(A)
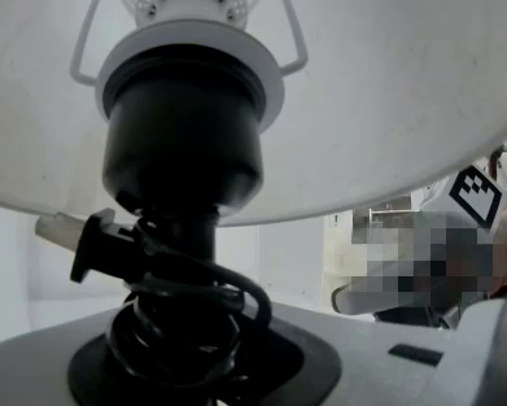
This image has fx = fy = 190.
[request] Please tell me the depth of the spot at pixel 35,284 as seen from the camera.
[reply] 0.196 m.
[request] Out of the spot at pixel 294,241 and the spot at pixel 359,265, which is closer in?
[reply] The spot at pixel 294,241.
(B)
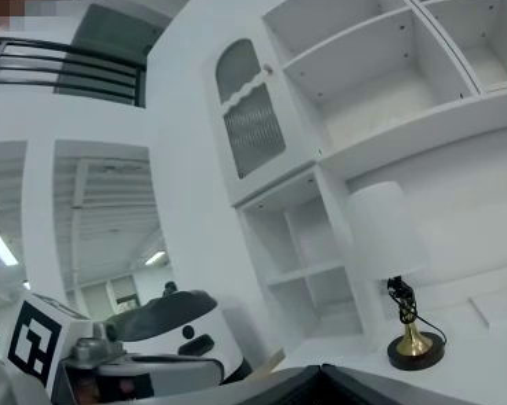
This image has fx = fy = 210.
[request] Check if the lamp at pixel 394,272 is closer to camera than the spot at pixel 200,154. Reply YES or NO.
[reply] YES.
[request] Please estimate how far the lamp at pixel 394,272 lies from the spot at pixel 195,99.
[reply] 1.490 m.
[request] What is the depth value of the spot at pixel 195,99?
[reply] 1.392 m.
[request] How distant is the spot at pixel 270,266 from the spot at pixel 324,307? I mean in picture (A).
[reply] 0.226 m.
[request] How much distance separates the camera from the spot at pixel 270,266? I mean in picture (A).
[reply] 0.692 m.
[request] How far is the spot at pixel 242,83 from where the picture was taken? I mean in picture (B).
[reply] 0.673 m.
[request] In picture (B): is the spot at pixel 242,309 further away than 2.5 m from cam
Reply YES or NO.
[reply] NO.
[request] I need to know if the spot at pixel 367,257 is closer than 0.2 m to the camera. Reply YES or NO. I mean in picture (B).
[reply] NO.
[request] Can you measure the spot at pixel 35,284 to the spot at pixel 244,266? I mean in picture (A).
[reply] 0.587 m.
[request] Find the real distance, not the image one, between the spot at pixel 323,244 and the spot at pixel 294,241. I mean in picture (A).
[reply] 0.097 m.
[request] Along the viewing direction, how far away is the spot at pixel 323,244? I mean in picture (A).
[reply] 0.603 m.
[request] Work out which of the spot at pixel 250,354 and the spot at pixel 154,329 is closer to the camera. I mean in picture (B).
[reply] The spot at pixel 154,329.
